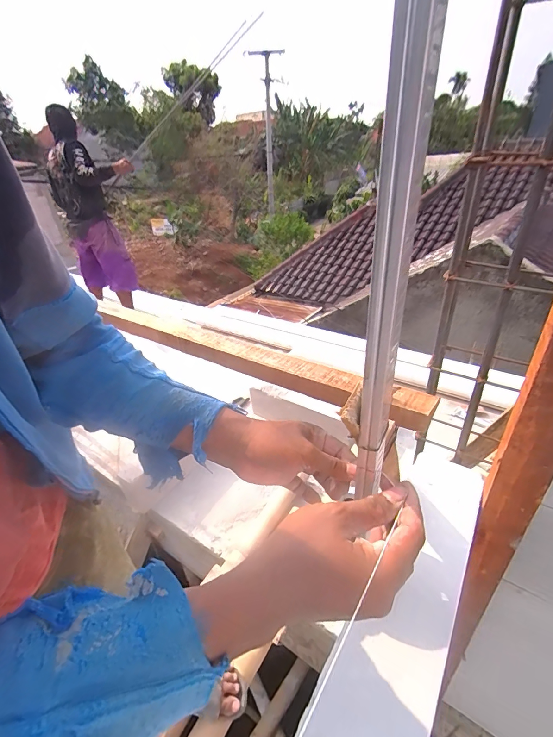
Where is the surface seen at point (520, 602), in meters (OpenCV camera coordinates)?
(0.419, 0.402, 0.598)

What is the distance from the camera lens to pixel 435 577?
416 mm

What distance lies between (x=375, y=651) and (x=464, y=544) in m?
0.17

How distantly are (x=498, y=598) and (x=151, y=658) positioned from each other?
662 millimetres

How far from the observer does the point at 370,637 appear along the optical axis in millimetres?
367

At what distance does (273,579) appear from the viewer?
0.25m

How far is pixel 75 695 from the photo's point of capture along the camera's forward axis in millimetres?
204

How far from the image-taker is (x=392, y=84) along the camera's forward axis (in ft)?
0.51

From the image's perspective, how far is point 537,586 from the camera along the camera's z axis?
1.848 ft

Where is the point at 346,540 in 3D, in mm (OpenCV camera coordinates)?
(50, 124, 251)

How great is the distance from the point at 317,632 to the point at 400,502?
3.986 ft

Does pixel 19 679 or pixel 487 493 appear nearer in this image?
pixel 19 679

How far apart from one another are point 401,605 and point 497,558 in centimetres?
24.2

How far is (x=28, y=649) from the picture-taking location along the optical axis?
0.734 feet

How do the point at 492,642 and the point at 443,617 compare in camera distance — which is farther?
the point at 492,642

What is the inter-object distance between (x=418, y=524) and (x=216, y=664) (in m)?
0.17

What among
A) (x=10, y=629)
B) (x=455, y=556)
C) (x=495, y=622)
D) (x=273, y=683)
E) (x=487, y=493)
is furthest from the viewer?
(x=273, y=683)

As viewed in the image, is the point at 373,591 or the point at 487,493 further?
the point at 487,493

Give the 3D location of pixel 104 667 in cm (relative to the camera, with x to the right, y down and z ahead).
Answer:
(-10.6, 18.4, 21.4)

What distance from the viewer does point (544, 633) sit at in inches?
23.76

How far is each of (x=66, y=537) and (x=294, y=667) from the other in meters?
2.08

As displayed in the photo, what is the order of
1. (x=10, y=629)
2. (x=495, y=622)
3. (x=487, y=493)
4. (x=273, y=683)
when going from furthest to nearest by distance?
(x=273, y=683)
(x=495, y=622)
(x=487, y=493)
(x=10, y=629)

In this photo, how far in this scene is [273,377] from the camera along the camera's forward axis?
0.41 m
